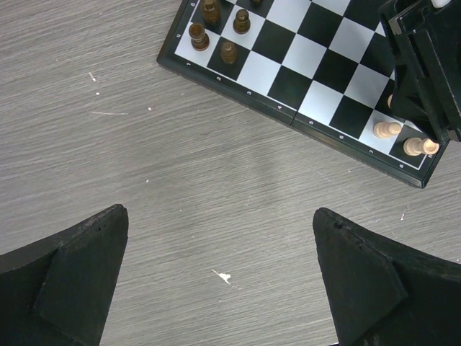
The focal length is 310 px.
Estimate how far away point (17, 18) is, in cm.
31.2
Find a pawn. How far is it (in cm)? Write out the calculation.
Pixel: (416, 145)
Edges: (403, 147), (439, 147)
Span in the image = 439 - 403 = 36 px
Actual span ≈ 3.0 cm
Distance = focal length · actual span / span in the image = 310 · 3.0 / 36 = 25.8 cm
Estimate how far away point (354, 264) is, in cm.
10.1
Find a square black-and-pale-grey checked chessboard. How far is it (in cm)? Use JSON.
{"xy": [310, 73], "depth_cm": 28.9}
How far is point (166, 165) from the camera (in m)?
0.317
